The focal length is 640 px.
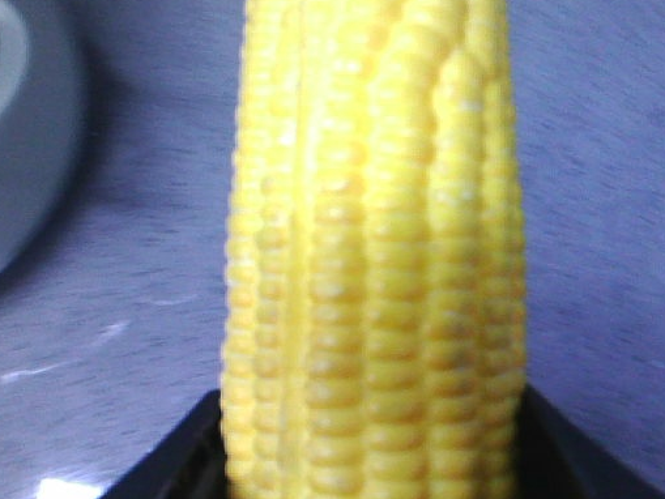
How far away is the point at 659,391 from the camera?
30.4 centimetres

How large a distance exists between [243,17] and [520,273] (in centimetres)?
32.6

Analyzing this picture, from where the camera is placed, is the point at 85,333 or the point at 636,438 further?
the point at 85,333

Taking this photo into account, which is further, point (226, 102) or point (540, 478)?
point (226, 102)

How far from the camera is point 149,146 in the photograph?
0.360 m

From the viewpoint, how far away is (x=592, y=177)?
33.8cm

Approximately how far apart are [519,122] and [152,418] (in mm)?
245

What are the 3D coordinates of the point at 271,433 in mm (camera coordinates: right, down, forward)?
(-8, 25, 87)

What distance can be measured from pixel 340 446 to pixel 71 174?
0.319m

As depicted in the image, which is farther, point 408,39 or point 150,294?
point 150,294

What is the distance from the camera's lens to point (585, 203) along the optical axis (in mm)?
334

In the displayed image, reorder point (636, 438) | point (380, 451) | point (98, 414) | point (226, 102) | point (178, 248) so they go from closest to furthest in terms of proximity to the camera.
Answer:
point (380, 451) < point (636, 438) < point (98, 414) < point (178, 248) < point (226, 102)

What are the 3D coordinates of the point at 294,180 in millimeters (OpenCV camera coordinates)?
(-5, -9, 87)

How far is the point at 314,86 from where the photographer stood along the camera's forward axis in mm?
87

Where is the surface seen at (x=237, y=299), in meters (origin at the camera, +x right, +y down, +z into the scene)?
(-0.014, 0.007, 0.094)

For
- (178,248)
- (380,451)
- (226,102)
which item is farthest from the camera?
(226,102)

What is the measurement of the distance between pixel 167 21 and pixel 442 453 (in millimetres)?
358

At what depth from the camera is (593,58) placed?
35.9cm

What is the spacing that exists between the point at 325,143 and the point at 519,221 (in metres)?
0.032

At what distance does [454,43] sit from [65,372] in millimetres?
294

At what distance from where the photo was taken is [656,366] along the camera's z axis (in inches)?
12.09

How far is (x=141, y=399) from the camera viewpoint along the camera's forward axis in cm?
31.9

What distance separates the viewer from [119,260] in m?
0.342
